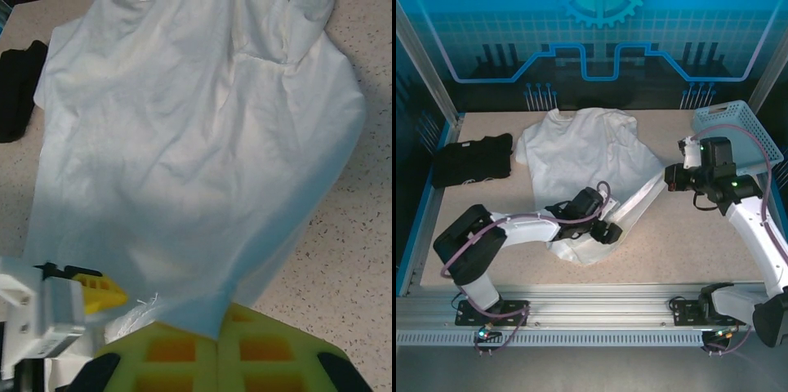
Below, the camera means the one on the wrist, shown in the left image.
depth check: the surface at (105,82) vs the cloth at (187,155), which is farther
[A] the surface at (105,82) [B] the cloth at (187,155)
A
i need the depth for the surface at (33,170)
[A] 51 cm [B] 80 cm
A
Estimate depth: the surface at (313,316).
[A] 28 cm [B] 11 cm [C] 7 cm [D] 18 cm
A
